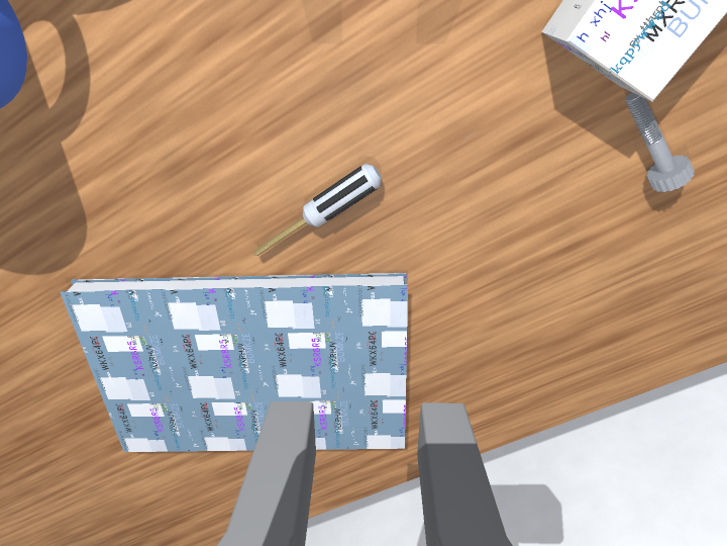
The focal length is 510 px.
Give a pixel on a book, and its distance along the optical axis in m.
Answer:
(245, 357), 0.313 m

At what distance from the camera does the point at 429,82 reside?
0.793 ft

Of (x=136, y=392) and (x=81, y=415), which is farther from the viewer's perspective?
(x=81, y=415)

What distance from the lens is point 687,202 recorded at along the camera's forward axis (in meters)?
0.272

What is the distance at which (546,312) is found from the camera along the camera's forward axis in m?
0.310

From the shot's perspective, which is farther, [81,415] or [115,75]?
[81,415]

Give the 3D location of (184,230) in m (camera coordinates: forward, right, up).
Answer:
(0.283, -0.100, 0.024)

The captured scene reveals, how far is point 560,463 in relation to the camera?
0.499 meters

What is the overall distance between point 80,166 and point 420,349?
22.0cm

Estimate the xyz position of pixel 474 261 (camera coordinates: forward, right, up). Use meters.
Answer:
(0.292, 0.063, 0.007)

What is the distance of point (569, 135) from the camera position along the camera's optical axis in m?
0.254

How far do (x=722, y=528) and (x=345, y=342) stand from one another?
13.16 inches

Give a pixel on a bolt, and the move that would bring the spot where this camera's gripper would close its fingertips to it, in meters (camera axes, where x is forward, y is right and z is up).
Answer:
[664, 165], offset (0.136, 0.146, 0.087)

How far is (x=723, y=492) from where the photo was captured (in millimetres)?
407

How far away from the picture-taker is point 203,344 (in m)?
0.308

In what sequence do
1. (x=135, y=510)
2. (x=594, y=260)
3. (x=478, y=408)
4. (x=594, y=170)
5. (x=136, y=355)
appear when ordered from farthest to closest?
(x=135, y=510)
(x=478, y=408)
(x=136, y=355)
(x=594, y=260)
(x=594, y=170)

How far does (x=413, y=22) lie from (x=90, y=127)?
0.544ft

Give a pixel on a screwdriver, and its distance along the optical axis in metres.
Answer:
(332, 201), 0.258 metres

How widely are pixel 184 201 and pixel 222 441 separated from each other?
0.173 metres

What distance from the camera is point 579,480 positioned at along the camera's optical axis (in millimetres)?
477
